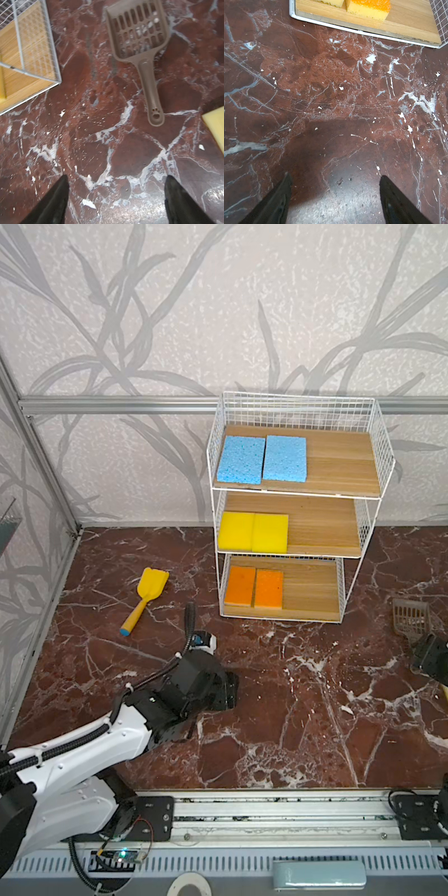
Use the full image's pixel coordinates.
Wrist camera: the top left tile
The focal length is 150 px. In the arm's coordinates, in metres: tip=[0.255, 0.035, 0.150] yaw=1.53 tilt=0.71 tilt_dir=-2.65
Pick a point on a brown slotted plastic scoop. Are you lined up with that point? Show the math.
Brown slotted plastic scoop: pixel (146, 69)
Going straight down, the gripper lands at: (150, 145)
Gap right in the picture ≈ 0.003 m
Gap up in the picture ≈ 0.105 m
Picture right, in the arm's axes = (cos(yaw), sin(yaw)) = (cos(1.53), sin(1.53)) = (0.041, 0.999)
Picture up, in the arm's axes = (-sin(yaw), cos(yaw)) = (-0.999, 0.041)
Move = gap right · picture right + gap up · picture up = 0.003 · (0.041, 0.999) + 0.105 · (-0.999, 0.041) = (-0.105, 0.007) m
Goal = tip + move = (0.255, 0.035) + (-0.105, 0.007) = (0.150, 0.042) m
Distance to move = √((-0.105)² + 0.007²) = 0.105 m
Lined up (within 0.02 m)? 0.105 ≥ 0.02, so no
